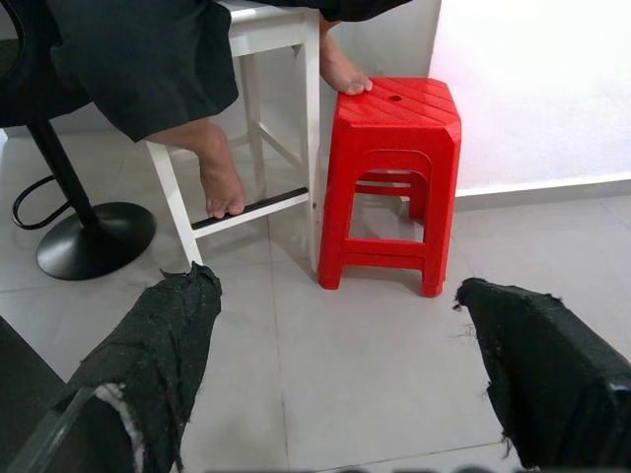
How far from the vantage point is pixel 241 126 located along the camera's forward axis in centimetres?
114.7

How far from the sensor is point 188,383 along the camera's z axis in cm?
7.8

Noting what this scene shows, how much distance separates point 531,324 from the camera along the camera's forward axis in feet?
0.24

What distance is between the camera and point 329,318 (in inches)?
38.34

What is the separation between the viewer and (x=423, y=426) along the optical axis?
78.3 centimetres

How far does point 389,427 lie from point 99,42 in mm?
772

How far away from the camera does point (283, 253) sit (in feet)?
3.74

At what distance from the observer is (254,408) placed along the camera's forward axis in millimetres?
818

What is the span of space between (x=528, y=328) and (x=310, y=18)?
707mm

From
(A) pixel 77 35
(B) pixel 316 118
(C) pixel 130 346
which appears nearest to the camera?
(C) pixel 130 346

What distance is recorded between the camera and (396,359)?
35.09 inches

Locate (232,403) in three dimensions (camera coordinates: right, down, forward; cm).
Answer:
(-18.0, 34.3, 82.7)

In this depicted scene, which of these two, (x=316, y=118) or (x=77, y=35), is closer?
(x=77, y=35)

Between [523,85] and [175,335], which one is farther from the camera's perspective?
[523,85]

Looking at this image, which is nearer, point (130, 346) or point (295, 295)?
point (130, 346)

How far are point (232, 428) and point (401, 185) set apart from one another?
0.74 m

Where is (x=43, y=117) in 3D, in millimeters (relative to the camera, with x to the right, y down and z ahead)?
(-520, -223, 759)

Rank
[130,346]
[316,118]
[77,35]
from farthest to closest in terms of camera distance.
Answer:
1. [316,118]
2. [77,35]
3. [130,346]

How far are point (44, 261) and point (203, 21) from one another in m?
0.87

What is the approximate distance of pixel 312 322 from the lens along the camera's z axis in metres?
0.96

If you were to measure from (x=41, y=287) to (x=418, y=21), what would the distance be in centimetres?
116.1

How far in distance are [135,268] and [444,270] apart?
812 mm

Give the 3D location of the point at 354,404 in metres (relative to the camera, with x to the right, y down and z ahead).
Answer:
(0.069, 0.341, 0.818)
